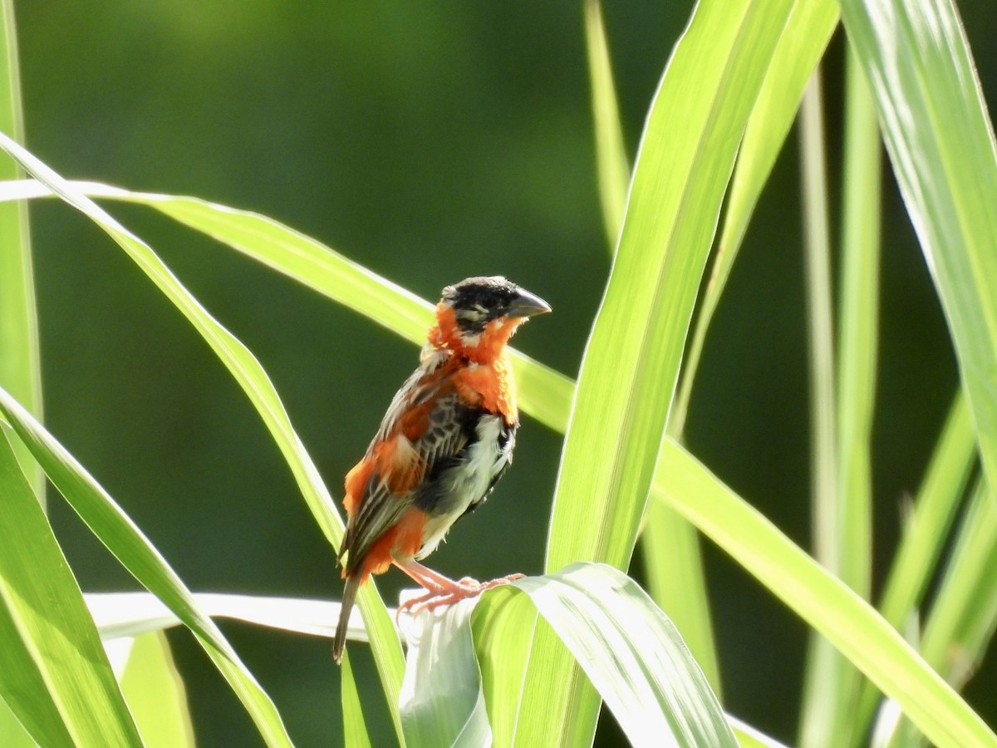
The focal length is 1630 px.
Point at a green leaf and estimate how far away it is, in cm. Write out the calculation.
Position in the image: (927, 528)
Edges: (858, 728), (960, 390)
Size in pixels = sqrt((960 - 858)^2 + (728 - 390)^2) = 353 px
True size ≈ 10.9 cm
Distance = focal length * true size / size in pixels = 1630 * 10.9 / 353 = 50.3 cm
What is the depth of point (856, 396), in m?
0.514
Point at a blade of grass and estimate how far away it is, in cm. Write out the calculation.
Position in the image: (856, 329)
Edges: (856, 60), (856, 588)
Size in pixels = 588 - 60 = 528 px
True size ≈ 16.6 cm
Distance = focal length * true size / size in pixels = 1630 * 16.6 / 528 = 51.2 cm
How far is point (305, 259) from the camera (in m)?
0.444
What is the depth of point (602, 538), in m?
0.404
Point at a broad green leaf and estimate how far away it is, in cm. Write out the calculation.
Position in the image: (680, 582)
Edges: (652, 502), (718, 695)
Size in pixels = sqrt((718 - 652)^2 + (695 - 502)^2) = 204 px
True size ≈ 6.5 cm
Distance = focal length * true size / size in pixels = 1630 * 6.5 / 204 = 51.9 cm
